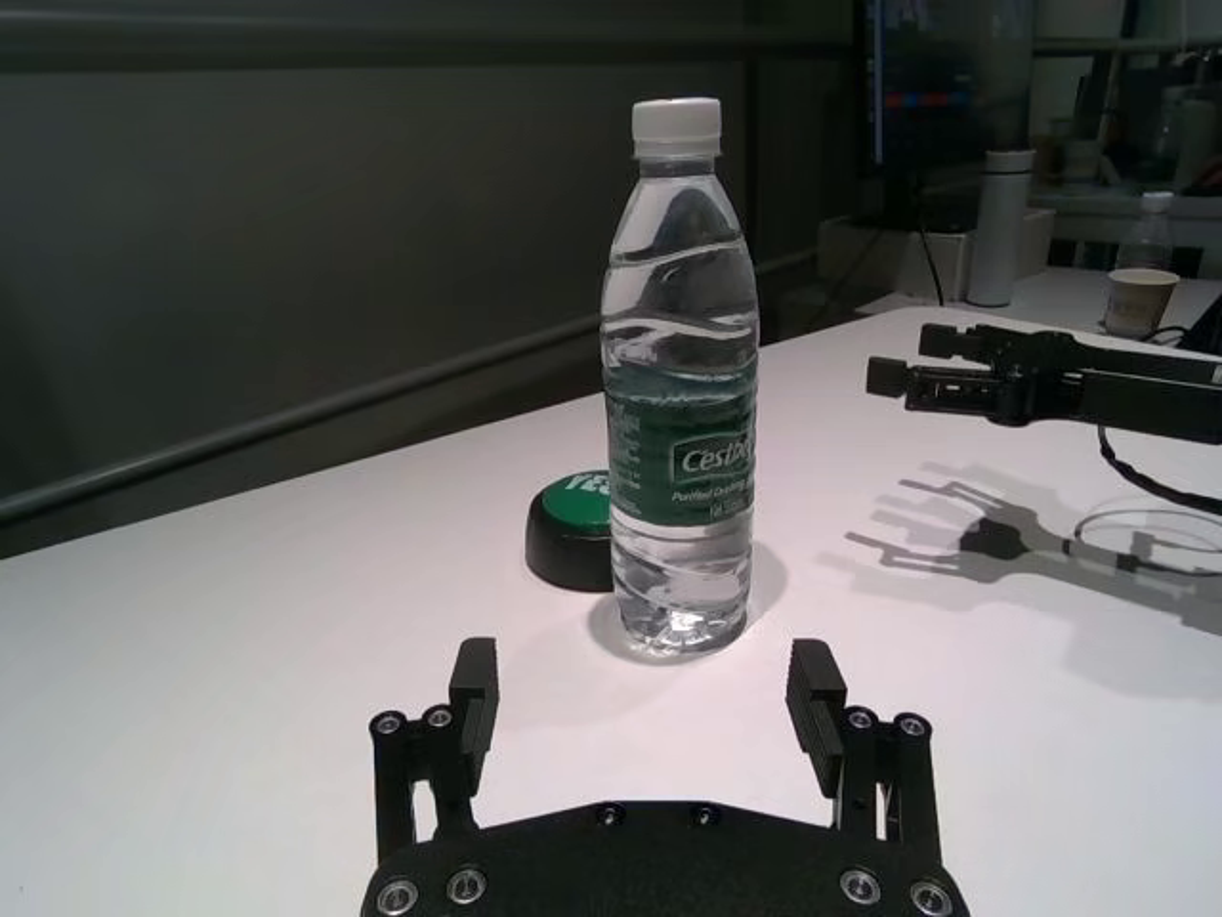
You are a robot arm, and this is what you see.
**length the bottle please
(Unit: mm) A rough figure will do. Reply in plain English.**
Based on the photo, the length of the bottle is estimated at 231 mm.

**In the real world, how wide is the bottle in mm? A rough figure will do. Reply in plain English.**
The span of the bottle from edge to edge is 61 mm.

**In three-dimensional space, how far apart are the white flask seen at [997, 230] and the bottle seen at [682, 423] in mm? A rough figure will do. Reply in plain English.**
Measured in 3D, the distance from the white flask to the bottle is 1011 mm.

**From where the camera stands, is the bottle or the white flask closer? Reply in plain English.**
In the depth comparison of the bottle and the white flask, the closer one is the bottle.

